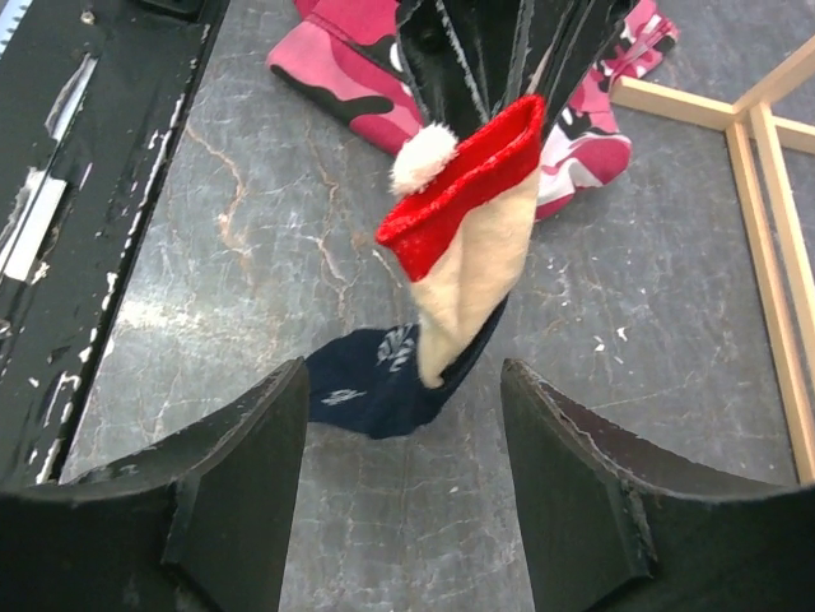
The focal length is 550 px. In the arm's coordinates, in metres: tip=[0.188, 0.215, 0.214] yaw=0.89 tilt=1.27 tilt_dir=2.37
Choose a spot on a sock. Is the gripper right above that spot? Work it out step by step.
Sock: pixel (456, 226)
Where the gripper would land: (310, 454)
Error right in the image ≈ 0.010 m
Error up in the image ≈ 0.037 m
Image right, in the arm's axes = (cos(yaw), sin(yaw)) = (cos(0.89), sin(0.89)) = (0.629, 0.777)
Image up, in the arm's axes = (-sin(yaw), cos(yaw)) = (-0.777, 0.629)
Move = error right × image right + error up × image up = 0.010 × (0.629, 0.777) + 0.037 × (-0.777, 0.629) = (-0.022, 0.031) m
New position = tip + move = (0.188, 0.215) + (-0.022, 0.031) = (0.166, 0.246) m
Length of the move = √((-0.022)² + 0.031²) = 0.038 m
Lined up (within 0.02 m)? 0.038 ≥ 0.02, so no
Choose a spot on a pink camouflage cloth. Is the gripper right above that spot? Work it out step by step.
Pink camouflage cloth: pixel (333, 58)
Where the gripper would land: (310, 454)
Error right in the image ≈ -0.007 m, ignoring height (the point only appears right of the landing spot because of the viewpoint)
Error up in the image ≈ 0.282 m
Image right, in the arm's axes = (cos(yaw), sin(yaw)) = (cos(0.89), sin(0.89)) = (0.629, 0.777)
Image up, in the arm's axes = (-sin(yaw), cos(yaw)) = (-0.777, 0.629)
Move = error right × image right + error up × image up = -0.007 × (0.629, 0.777) + 0.282 × (-0.777, 0.629) = (-0.224, 0.172) m
New position = tip + move = (0.188, 0.215) + (-0.224, 0.172) = (-0.036, 0.387) m
Length of the move = √((-0.224)² + 0.172²) = 0.282 m
Lined up (within 0.02 m)? 0.282 ≥ 0.02, so no
